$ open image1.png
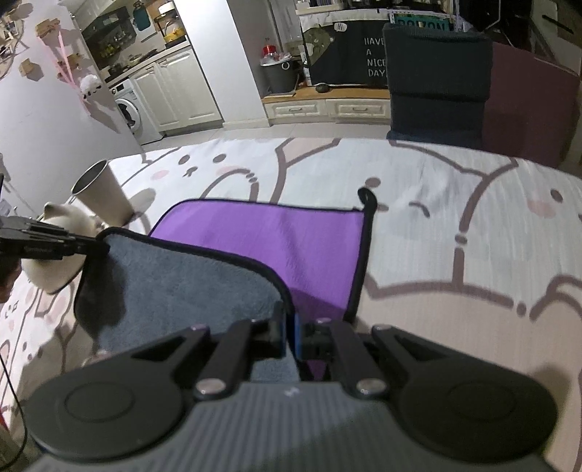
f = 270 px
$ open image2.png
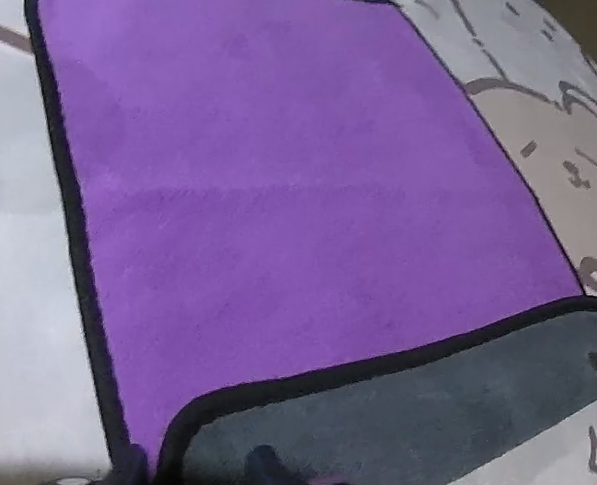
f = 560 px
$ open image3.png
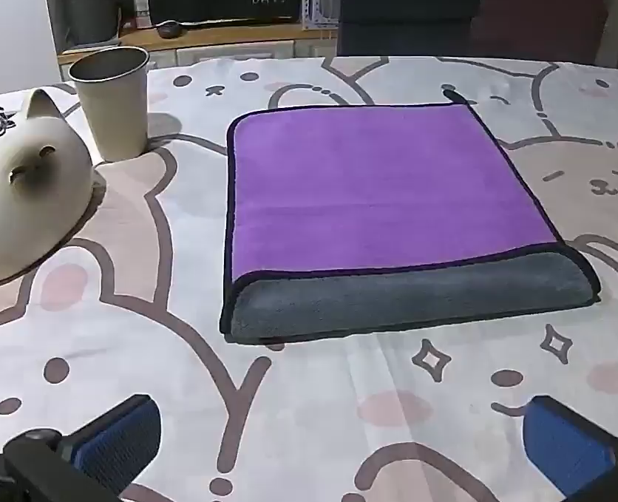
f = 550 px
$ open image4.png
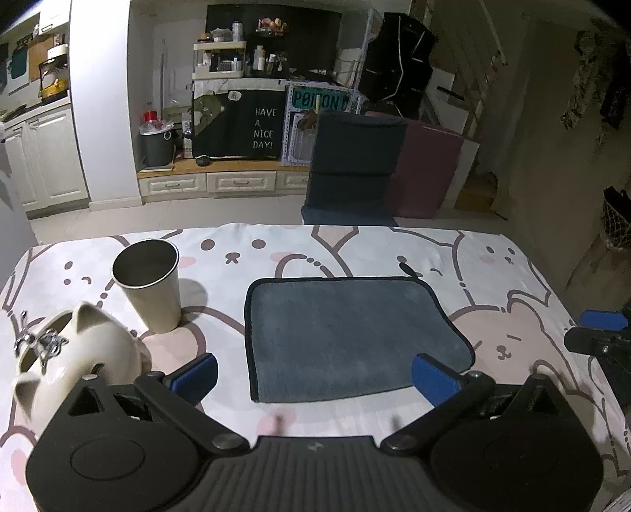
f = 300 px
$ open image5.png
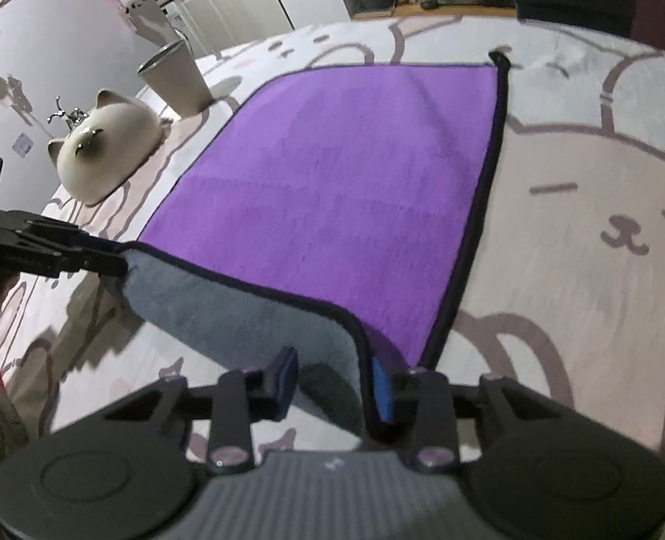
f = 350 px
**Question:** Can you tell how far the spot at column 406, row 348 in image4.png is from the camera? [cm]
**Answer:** That's 36.8 centimetres.

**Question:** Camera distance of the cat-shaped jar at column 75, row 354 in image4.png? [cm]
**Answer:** Roughly 20.1 centimetres.

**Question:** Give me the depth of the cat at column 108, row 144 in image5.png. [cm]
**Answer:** 37.0 centimetres.

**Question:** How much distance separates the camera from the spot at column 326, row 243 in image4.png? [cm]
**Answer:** It's about 52.4 centimetres away.

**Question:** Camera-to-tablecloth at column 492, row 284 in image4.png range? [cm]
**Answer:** Estimated at 52.2 centimetres.

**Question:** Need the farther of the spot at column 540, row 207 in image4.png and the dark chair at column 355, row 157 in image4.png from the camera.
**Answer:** The farther one is the spot at column 540, row 207 in image4.png.

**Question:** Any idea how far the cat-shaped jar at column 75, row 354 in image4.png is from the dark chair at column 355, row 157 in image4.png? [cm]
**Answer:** It comes to 110.4 centimetres.

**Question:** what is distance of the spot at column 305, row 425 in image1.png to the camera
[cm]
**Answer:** Somewhere near 4.5 centimetres.

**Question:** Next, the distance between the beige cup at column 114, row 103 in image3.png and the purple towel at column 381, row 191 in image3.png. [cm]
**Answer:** It's about 27.1 centimetres.

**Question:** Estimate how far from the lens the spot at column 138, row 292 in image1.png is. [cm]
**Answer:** 21.7 centimetres or so.

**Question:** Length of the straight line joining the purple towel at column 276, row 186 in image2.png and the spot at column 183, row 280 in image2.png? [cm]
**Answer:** Roughly 7.0 centimetres in a straight line.

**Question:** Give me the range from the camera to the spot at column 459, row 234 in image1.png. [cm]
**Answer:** About 23.9 centimetres.

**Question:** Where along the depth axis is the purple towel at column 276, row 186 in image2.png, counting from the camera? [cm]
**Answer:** About 24.9 centimetres.

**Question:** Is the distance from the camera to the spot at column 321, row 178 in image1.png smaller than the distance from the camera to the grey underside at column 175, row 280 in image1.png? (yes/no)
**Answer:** No.

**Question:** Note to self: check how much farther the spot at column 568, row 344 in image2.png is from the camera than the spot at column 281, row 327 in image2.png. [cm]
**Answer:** Depth difference is 6.1 centimetres.

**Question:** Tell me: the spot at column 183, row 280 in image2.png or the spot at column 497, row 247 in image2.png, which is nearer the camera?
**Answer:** The spot at column 183, row 280 in image2.png is in front.

